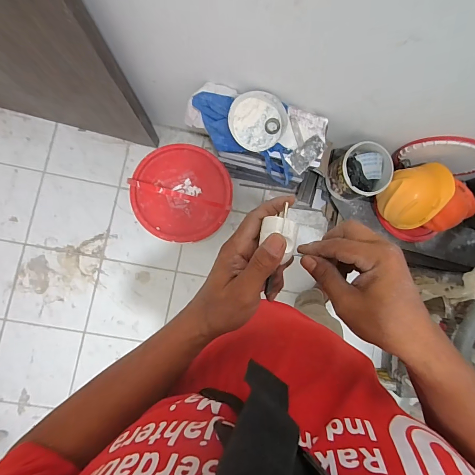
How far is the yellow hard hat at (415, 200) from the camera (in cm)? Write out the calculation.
Endpoints: (443, 165), (387, 221)
True span ≈ 28.7 cm
Span in the image = √((443 - 387)² + (221 - 165)²) = 79 px
Focal length ≈ 310 px
Distance = focal length × true span / span in the image = 310 × 28.7 / 79 = 112.6 cm
